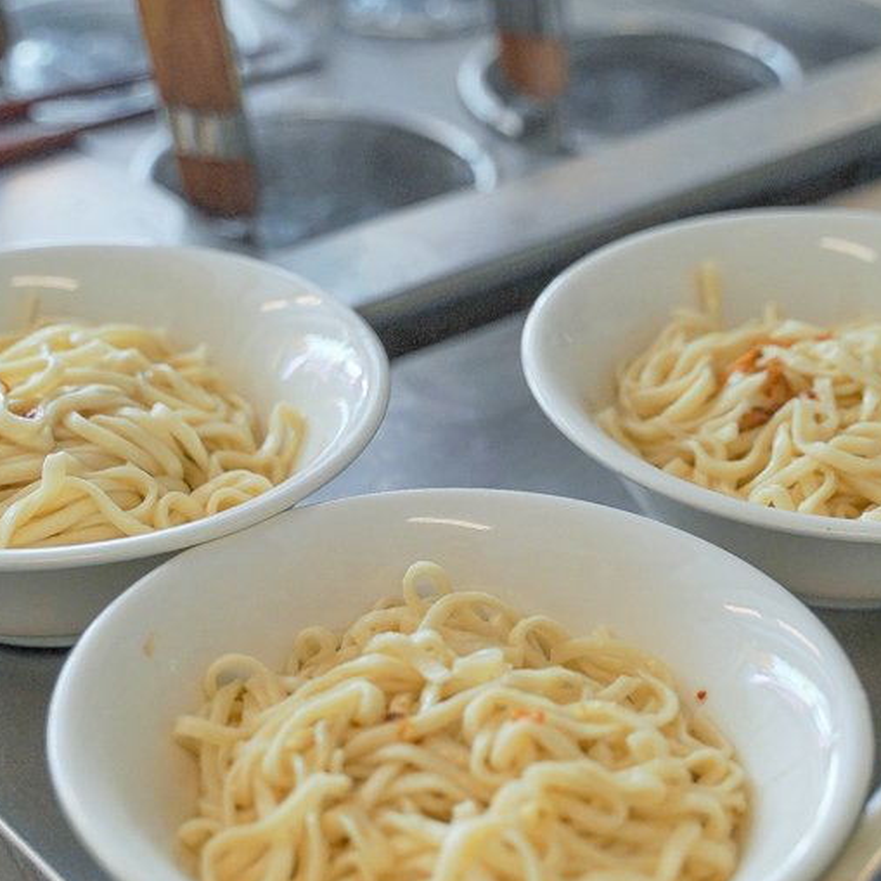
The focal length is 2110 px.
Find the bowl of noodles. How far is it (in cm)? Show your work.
Location: (463, 753)
Endpoints: (47, 739), (871, 753)
Apparent span = sqrt((871 - 47)^2 + (753 - 739)^2) = 824 px
Real span: about 17.8 cm
Distance from the camera = focal length * real span / apparent span = 2110 * 17.8 / 824 = 45.6 cm
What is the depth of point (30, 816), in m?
0.494
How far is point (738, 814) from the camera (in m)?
0.453
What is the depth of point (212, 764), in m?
0.466
